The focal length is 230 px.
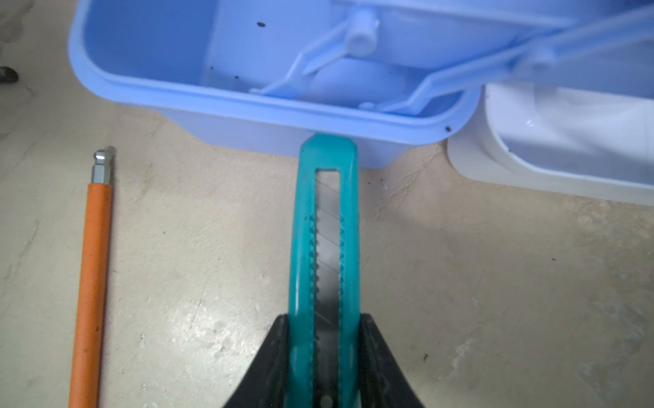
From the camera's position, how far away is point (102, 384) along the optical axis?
0.138 meters

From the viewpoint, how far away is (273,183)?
153 millimetres

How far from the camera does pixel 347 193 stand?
91mm

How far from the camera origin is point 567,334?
0.137 metres

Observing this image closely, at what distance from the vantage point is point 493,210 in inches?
5.81

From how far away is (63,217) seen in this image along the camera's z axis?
0.500 feet

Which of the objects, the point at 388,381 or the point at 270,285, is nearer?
the point at 388,381

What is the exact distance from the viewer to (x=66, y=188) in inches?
6.12

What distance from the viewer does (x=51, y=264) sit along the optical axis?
0.148 metres

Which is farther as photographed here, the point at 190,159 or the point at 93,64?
the point at 190,159

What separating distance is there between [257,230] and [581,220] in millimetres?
206

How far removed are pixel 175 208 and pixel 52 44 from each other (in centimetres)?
15.7

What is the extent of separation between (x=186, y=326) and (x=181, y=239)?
1.97 inches

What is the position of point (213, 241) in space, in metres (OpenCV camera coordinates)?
(-0.071, 0.025, 0.148)

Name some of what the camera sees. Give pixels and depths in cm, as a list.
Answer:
- teal utility knife [327, 229]: 9.1 cm

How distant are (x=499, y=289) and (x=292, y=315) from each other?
0.132 m

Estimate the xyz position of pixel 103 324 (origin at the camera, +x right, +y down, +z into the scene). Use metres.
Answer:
(-0.136, 0.071, 0.142)

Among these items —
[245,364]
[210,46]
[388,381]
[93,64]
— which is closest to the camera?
[388,381]
